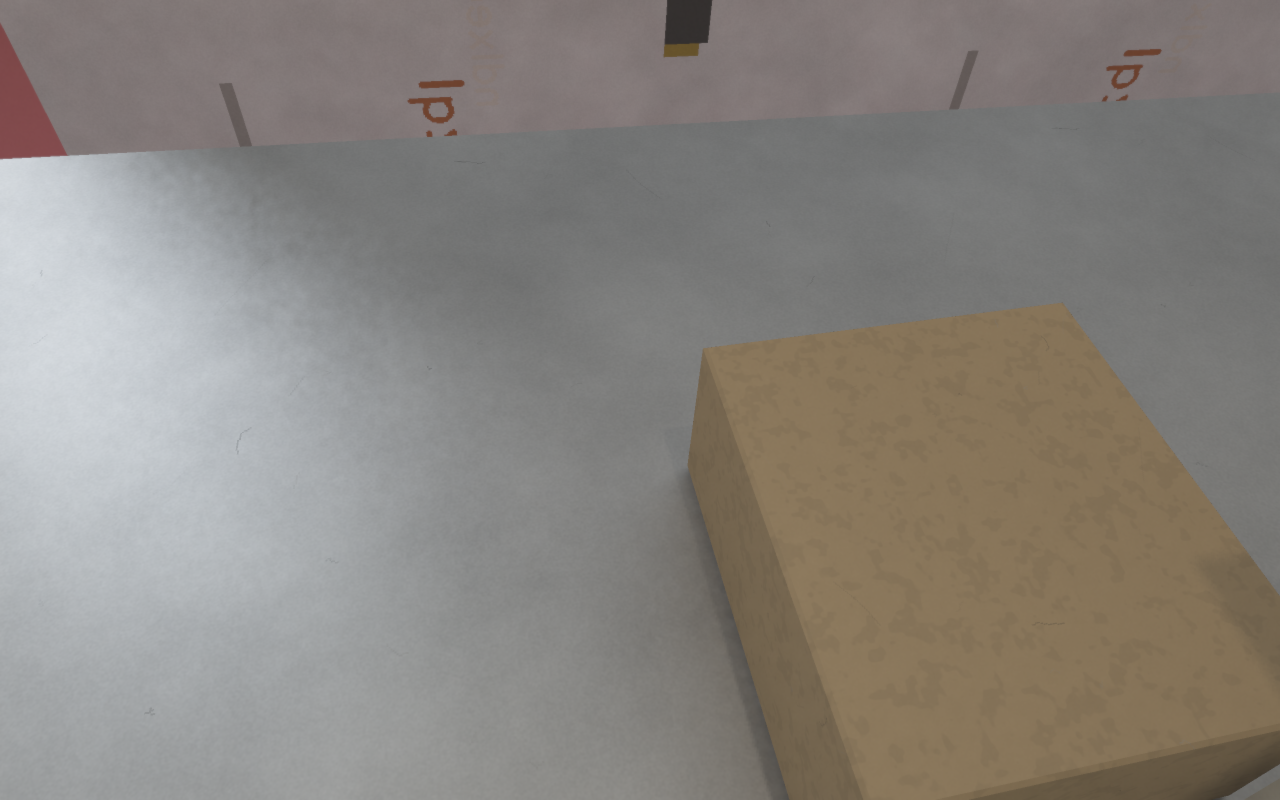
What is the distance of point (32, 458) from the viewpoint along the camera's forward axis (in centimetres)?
22.0

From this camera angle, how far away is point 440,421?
232mm

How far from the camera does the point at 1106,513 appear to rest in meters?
0.17

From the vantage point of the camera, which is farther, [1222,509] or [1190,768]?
[1222,509]

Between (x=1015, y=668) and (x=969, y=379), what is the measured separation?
0.06 meters

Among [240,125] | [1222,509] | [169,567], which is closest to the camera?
[169,567]

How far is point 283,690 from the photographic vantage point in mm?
185

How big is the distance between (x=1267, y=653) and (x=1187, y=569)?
1.7 cm

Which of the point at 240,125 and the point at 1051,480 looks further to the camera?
the point at 240,125

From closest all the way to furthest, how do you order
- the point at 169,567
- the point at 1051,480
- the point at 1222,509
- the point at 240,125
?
the point at 1051,480 → the point at 169,567 → the point at 1222,509 → the point at 240,125

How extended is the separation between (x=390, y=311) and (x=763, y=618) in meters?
0.14

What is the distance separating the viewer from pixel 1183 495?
0.17 meters

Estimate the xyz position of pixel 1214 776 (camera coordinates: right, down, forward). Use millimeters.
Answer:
(101, 66, 161)

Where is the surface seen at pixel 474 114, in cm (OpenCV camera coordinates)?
(-7.8, -13.4, 43.0)

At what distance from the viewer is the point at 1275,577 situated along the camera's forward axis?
0.696ft

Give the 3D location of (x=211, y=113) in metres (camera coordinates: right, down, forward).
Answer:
(-0.192, -0.128, 0.409)

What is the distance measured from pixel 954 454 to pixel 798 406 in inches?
1.23

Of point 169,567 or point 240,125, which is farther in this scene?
point 240,125

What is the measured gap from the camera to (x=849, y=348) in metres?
0.20

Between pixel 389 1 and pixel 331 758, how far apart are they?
0.32 metres

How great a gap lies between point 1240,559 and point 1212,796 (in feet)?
0.16

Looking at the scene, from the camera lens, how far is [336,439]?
8.95 inches

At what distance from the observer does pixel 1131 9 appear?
442mm
